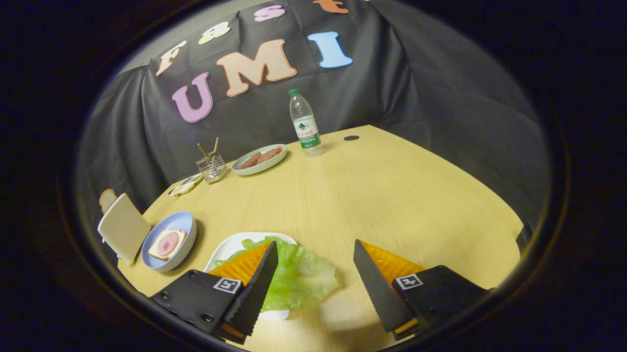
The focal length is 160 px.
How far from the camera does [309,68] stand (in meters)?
0.596

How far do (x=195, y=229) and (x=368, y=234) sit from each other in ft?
1.116

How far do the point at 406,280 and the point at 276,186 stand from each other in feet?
1.184

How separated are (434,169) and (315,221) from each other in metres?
0.278

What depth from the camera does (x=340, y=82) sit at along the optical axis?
0.629 metres

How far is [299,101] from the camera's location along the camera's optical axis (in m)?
0.400

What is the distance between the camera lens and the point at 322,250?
0.197 meters

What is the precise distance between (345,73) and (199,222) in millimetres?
891

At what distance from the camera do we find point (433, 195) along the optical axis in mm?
219

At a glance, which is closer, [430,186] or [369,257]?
[369,257]

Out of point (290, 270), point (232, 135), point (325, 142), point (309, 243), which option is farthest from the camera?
point (232, 135)

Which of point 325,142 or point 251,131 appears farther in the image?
point 251,131

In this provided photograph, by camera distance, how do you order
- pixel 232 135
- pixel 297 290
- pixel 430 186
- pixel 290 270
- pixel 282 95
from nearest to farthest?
1. pixel 297 290
2. pixel 290 270
3. pixel 430 186
4. pixel 282 95
5. pixel 232 135

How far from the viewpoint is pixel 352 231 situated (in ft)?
0.696

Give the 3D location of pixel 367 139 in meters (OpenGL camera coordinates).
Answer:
(0.176, 0.171, -0.525)

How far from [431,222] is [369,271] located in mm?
145

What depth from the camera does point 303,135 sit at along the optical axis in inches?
17.52

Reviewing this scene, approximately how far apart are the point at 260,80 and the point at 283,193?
2.282ft

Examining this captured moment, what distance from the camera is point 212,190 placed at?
0.464 m

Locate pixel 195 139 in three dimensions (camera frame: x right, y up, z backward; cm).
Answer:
(-72.5, 29.2, -72.7)

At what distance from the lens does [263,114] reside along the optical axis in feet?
2.349

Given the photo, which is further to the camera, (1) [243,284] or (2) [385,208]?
(2) [385,208]

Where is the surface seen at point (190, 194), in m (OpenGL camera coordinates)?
(-0.499, -0.058, -0.487)
